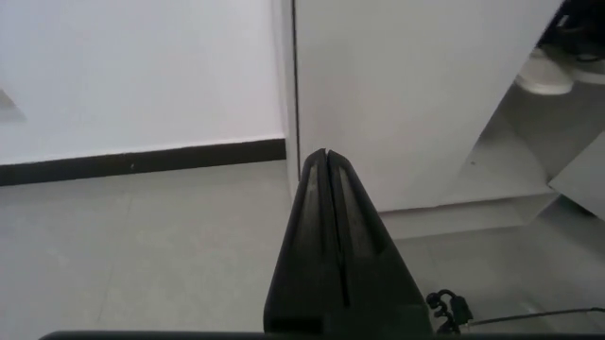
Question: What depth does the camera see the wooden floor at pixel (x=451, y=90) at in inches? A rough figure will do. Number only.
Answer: Not in the image.

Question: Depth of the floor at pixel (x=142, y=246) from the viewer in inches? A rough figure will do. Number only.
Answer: 24

